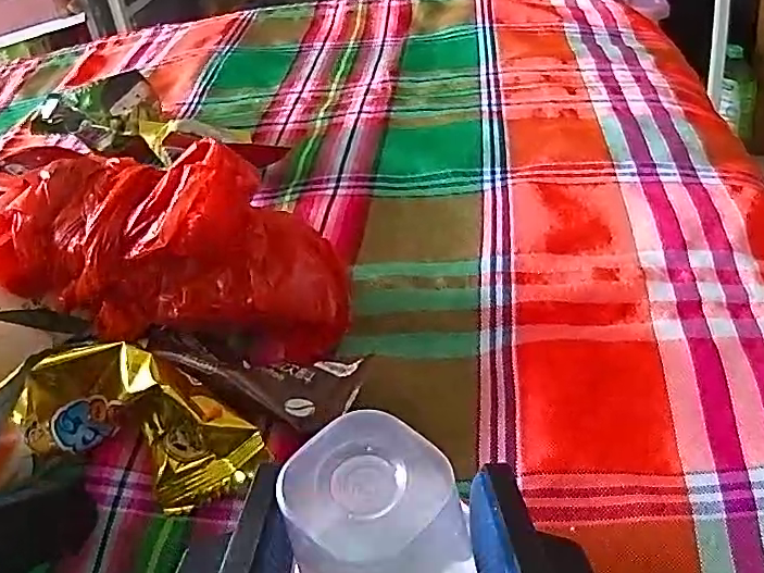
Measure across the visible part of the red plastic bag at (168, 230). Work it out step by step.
Physical size ≈ 4.6 cm
Edges: (157, 326), (178, 157)
Apparent size = √((178 - 157)² + (326 - 157)²) = 170 px
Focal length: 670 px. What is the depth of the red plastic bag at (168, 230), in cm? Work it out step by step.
Distance from the camera = focal length × physical size / apparent size = 670 × 4.6 / 170 = 18.1 cm
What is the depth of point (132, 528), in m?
0.16
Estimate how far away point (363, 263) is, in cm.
22.0
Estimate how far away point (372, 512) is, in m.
0.09
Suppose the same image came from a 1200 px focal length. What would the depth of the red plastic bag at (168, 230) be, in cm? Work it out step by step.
Distance from the camera = focal length × physical size / apparent size = 1200 × 4.6 / 170 = 32.5 cm
